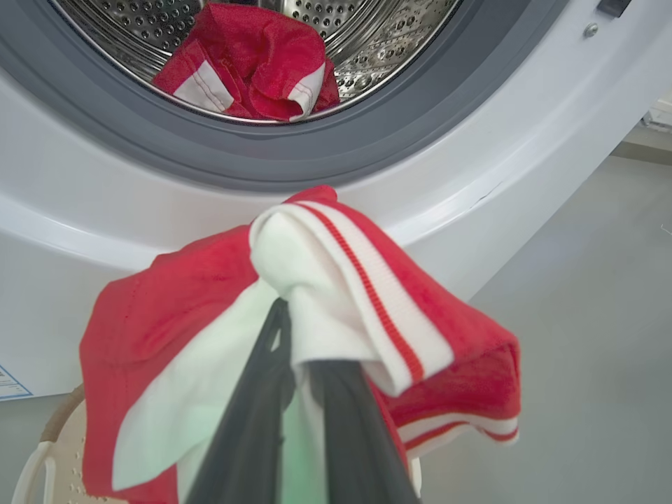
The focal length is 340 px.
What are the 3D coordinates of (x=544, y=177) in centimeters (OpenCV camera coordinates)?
(17.1, -6.2, 29.0)

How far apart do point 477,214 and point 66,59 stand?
29.8 cm

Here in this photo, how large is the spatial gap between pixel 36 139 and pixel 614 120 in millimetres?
377

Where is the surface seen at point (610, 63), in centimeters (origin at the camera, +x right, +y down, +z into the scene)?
(18.6, -12.8, 23.3)

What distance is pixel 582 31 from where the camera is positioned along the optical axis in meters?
0.214

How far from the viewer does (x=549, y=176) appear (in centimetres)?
29.1

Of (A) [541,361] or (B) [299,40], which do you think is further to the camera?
(A) [541,361]

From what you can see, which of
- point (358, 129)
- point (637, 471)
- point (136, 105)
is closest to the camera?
point (136, 105)

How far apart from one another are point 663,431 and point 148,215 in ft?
2.623

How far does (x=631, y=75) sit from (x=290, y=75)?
0.774ft

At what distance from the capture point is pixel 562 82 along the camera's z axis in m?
0.241

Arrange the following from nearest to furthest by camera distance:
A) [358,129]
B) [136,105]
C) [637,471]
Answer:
1. [136,105]
2. [358,129]
3. [637,471]

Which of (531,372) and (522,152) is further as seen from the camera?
(531,372)

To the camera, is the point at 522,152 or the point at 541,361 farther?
the point at 541,361

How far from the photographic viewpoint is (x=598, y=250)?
0.879 meters

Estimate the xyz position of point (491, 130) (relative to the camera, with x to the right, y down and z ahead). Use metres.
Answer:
(0.114, -0.089, 0.257)

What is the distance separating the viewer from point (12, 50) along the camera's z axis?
0.129 m

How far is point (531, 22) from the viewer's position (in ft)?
0.651

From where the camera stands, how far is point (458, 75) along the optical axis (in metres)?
0.224

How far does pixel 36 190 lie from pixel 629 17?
375 mm

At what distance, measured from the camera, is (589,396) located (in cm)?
57.1

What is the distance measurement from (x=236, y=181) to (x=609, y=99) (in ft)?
0.868

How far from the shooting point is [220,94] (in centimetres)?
26.6
